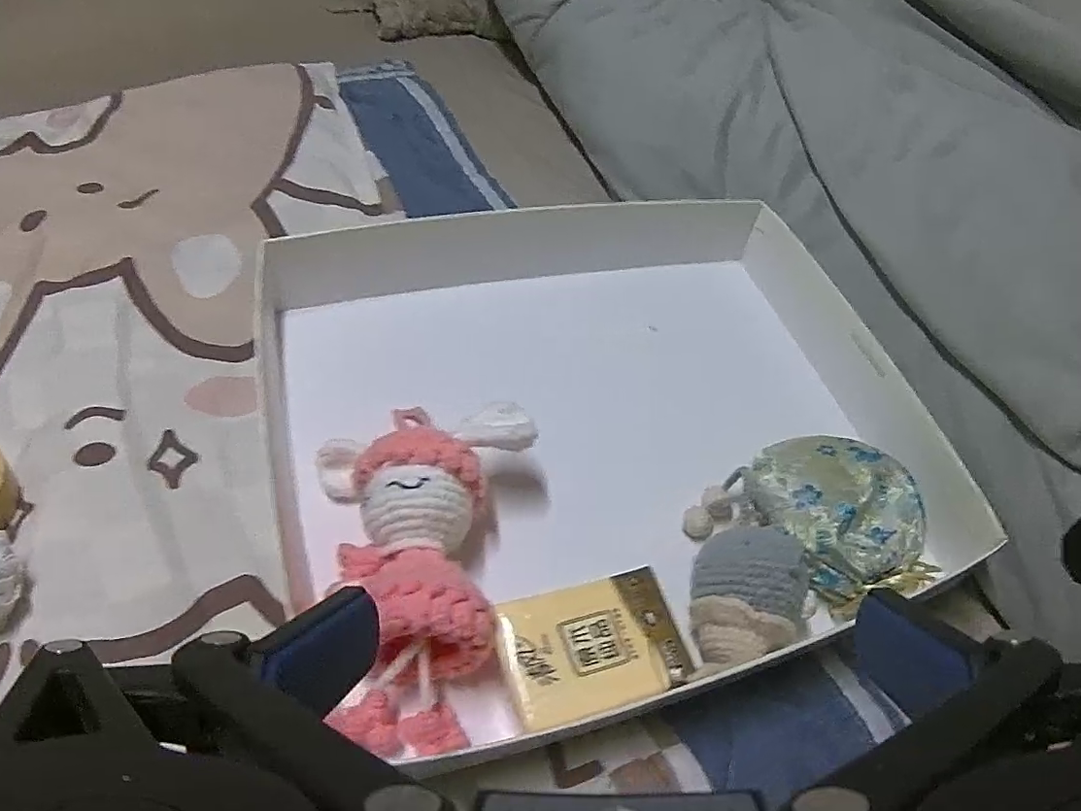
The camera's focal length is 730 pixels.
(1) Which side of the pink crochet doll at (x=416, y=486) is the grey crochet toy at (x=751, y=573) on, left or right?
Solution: right
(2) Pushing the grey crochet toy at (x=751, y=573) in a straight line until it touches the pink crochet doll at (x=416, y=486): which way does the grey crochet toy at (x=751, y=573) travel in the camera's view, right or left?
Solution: left
